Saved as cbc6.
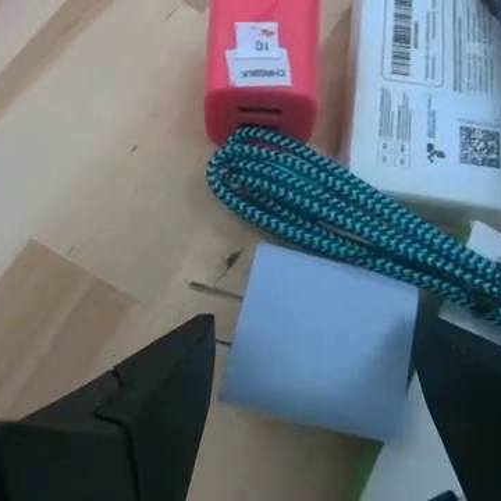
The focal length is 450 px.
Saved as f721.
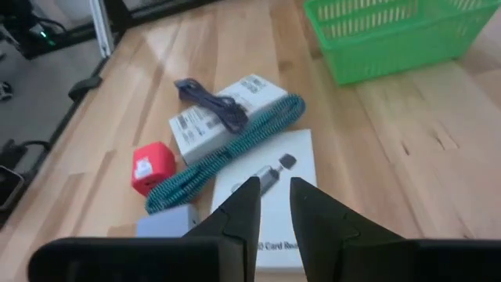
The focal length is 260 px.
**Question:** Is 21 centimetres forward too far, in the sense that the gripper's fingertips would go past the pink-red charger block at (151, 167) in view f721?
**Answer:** yes

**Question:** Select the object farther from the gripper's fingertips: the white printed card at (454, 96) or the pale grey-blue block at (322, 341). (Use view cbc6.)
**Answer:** the white printed card

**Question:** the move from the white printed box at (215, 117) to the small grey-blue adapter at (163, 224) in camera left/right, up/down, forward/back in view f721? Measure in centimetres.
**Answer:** left 3.2 centimetres; down 8.7 centimetres; back 5.8 centimetres

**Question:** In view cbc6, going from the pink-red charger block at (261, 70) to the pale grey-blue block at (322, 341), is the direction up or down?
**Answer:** down

